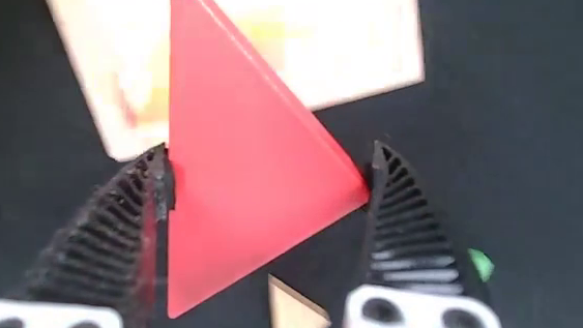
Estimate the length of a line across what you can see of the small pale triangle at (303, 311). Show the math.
Real span ≈ 2.5 cm
Endpoints: (271, 315), (325, 310)
Span in pixels = √((325 - 271)² + (315 - 310)²) = 54 px
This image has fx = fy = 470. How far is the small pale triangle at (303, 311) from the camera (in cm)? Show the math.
Depth = focal length · real span / span in pixels = 470 · 2.5 / 54 = 21.8 cm
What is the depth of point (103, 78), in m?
0.167
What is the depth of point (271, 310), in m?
0.214
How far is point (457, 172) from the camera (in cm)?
20.4
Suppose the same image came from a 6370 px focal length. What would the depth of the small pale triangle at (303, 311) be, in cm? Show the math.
Depth = focal length · real span / span in pixels = 6370 · 2.5 / 54 = 294.9 cm
